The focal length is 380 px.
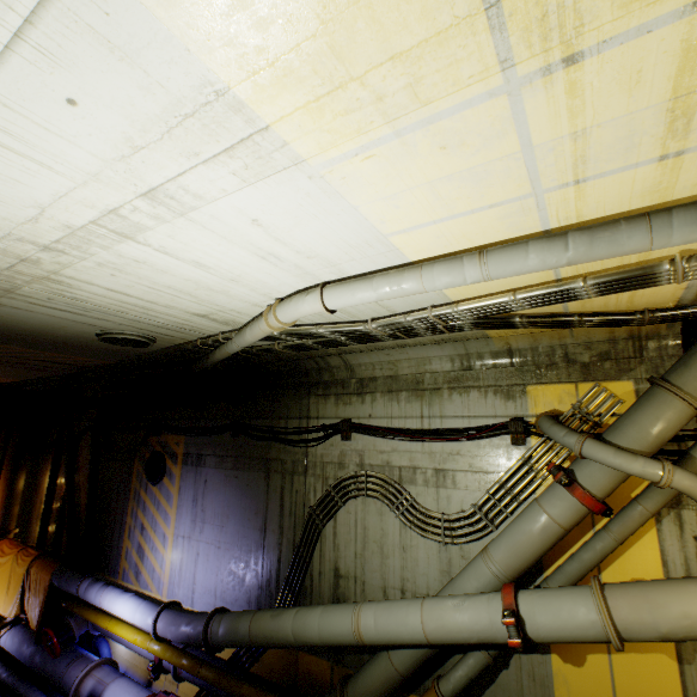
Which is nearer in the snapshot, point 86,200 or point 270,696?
point 86,200

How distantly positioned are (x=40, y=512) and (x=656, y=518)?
54.9ft

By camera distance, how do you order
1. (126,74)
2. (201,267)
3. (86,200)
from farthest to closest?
(201,267) > (86,200) > (126,74)

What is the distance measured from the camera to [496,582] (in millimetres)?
4861

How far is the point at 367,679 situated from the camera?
18.0 feet

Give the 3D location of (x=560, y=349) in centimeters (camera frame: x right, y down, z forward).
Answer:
(308, 1, 555)

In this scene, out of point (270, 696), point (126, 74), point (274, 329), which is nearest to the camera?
point (126, 74)

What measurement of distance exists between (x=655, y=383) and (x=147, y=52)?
5.50 metres

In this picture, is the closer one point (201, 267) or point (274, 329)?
point (201, 267)

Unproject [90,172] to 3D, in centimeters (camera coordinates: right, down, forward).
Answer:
(-150, -102, 221)

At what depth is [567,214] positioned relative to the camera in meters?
2.54

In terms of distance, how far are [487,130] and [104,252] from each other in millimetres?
3073

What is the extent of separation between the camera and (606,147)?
1938mm

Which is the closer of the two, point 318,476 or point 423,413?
point 423,413

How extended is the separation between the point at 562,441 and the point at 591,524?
1283 millimetres

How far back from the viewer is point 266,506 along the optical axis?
26.1 feet

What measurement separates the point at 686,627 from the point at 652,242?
11.9 feet

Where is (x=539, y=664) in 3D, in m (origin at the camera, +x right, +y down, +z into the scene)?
(2.49, 4.11, 5.05)

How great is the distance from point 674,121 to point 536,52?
87 centimetres

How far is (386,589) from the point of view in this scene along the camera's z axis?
20.7 ft

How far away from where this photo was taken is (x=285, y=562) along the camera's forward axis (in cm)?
745

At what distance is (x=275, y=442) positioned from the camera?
321 inches
